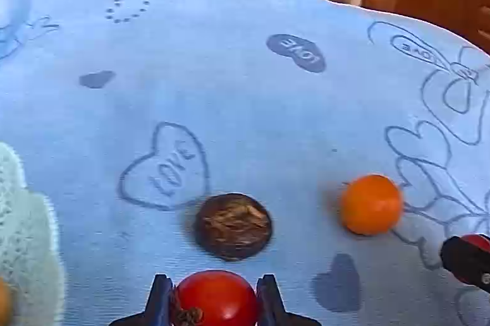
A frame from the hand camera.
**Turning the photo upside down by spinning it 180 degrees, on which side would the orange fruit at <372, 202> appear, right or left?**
left

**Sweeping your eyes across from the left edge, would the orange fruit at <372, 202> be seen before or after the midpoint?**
after

